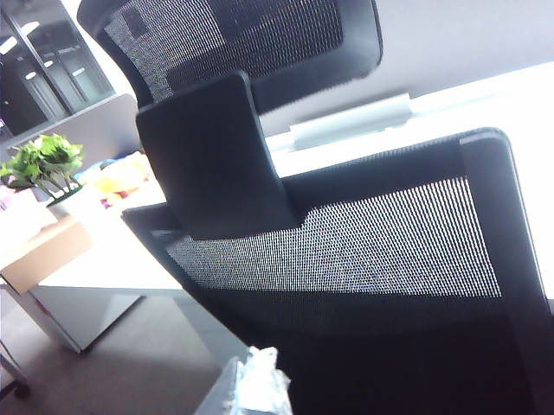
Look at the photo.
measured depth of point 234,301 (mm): 565
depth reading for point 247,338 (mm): 645
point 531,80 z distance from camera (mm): 925
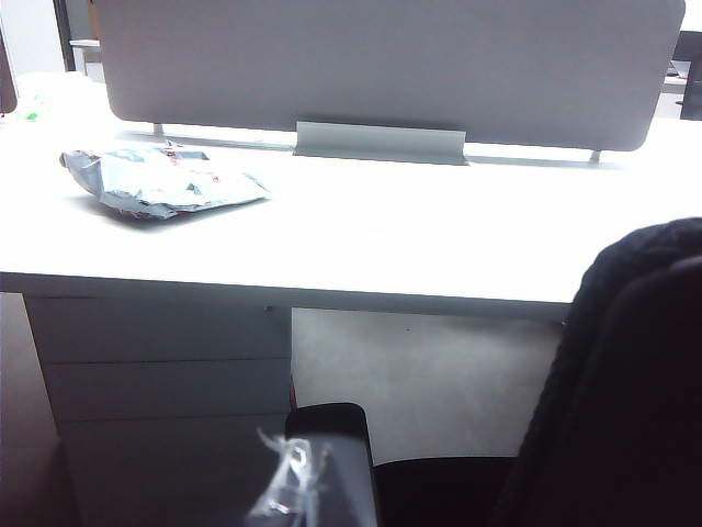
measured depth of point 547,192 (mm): 936
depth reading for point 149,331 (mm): 874
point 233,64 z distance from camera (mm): 1114
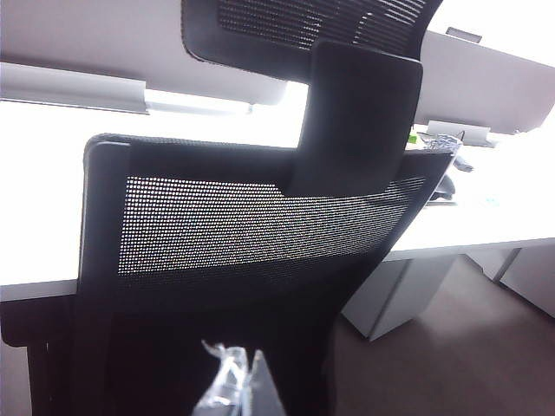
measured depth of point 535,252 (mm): 1969
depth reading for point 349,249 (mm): 562
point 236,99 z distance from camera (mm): 1243
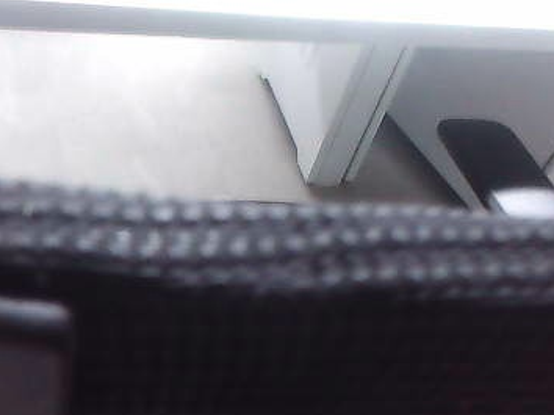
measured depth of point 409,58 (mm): 1469
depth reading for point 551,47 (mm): 660
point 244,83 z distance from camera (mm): 1830
